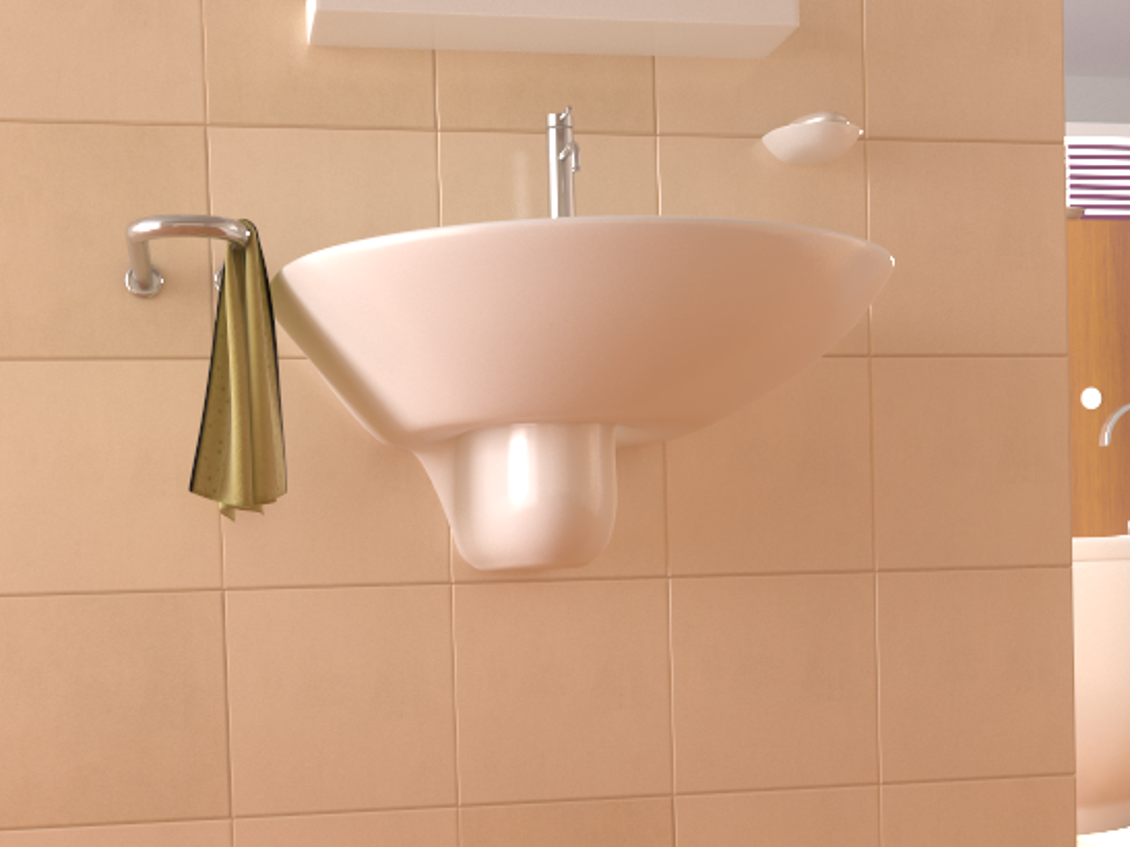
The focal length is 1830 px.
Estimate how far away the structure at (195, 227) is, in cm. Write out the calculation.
Endpoints: (126, 287), (243, 222)
True size ≈ 14.2 cm
Apparent size = √((243 − 126)² + (287 − 222)²) = 134 px
Depth = focal length × true size / apparent size = 1830 × 14.2 / 134 = 193.9 cm
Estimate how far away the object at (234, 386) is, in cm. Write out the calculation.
Endpoints: (245, 222), (245, 509)
True size ≈ 30.7 cm
Apparent size = 509 − 222 = 287 px
Depth = focal length × true size / apparent size = 1830 × 30.7 / 287 = 195.8 cm
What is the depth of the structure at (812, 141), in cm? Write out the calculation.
Endpoints: (768, 150), (860, 130)
True size ≈ 11.4 cm
Apparent size = √((860 − 768)² + (150 − 130)²) = 94 px
Depth = focal length × true size / apparent size = 1830 × 11.4 / 94 = 221.9 cm
